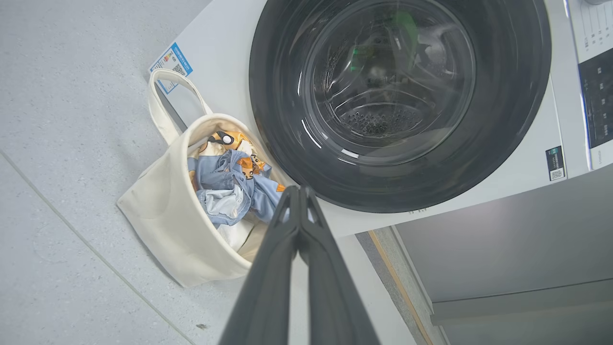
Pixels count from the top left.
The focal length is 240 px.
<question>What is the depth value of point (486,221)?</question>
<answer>about 151.4 cm</answer>
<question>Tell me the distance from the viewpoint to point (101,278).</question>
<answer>about 38.0 cm</answer>
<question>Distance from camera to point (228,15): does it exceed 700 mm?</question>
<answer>nope</answer>
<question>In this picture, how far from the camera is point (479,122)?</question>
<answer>about 39.6 cm</answer>
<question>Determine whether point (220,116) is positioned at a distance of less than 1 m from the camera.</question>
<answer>yep</answer>
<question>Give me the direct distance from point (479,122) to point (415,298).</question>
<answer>about 169.3 cm</answer>
